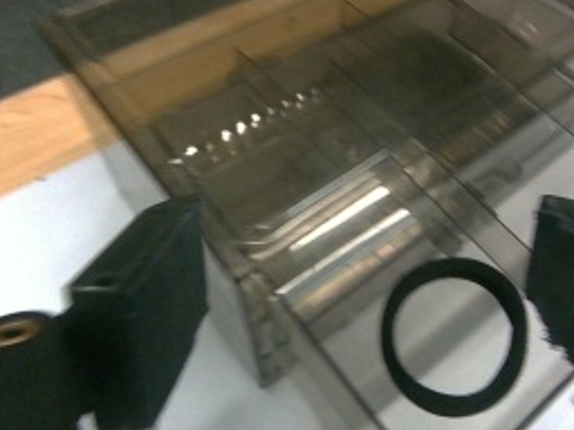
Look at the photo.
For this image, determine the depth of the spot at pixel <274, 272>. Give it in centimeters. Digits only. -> 12.9
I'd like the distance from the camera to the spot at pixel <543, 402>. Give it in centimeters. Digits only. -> 11.2
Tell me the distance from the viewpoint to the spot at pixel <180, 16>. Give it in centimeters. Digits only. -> 20.8
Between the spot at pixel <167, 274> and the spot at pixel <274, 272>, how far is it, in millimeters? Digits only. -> 49
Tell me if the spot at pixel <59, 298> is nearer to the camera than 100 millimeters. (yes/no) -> no
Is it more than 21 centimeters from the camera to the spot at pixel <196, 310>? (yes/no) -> no
